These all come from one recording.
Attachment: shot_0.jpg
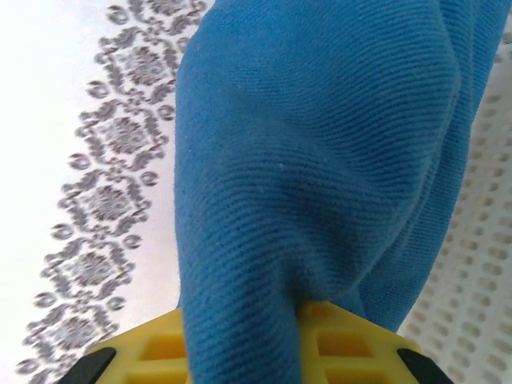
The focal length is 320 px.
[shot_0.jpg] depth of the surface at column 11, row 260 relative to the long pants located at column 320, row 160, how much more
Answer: Approximately 17.8 centimetres.
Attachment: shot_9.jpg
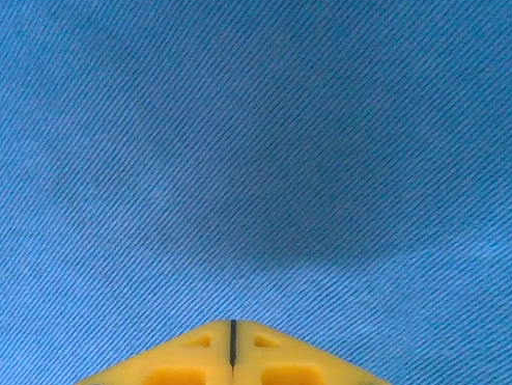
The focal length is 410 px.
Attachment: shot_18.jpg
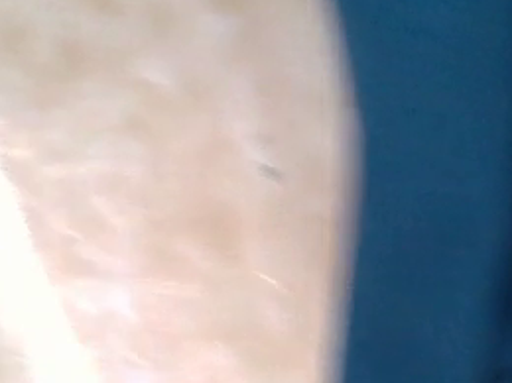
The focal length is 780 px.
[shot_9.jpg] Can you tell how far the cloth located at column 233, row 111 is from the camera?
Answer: Roughly 10.5 centimetres.
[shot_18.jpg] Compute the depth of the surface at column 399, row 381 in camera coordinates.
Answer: The camera is 20.1 centimetres from the surface at column 399, row 381.
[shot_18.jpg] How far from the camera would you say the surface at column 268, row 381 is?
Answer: Its depth is about 22.1 centimetres.
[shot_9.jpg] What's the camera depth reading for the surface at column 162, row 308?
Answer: I'd say 12.1 centimetres.
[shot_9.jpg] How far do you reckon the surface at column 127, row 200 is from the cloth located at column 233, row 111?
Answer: Looks like 3.9 centimetres.
